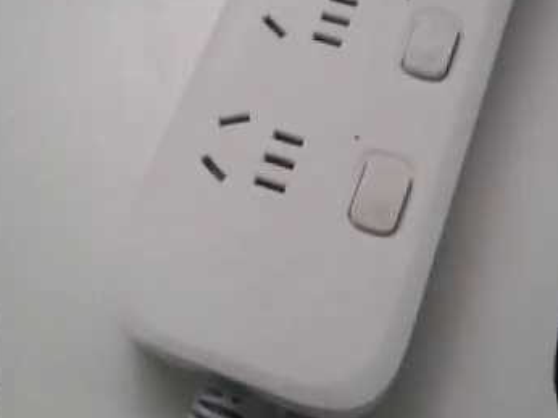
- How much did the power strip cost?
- The photo doesn't show what the power strip cost, so I can't tell.
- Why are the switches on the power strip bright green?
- The switches aren't bright green; they are a pale, whitish color.
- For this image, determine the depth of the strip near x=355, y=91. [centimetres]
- 19.3 cm.
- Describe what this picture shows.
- A white power strip with slotted outlets and rectangular switches lies on a pale surface, with part of its cord visible at the bottom edge.
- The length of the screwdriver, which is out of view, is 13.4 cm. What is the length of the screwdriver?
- The screwdriver is 13.4 cm long.
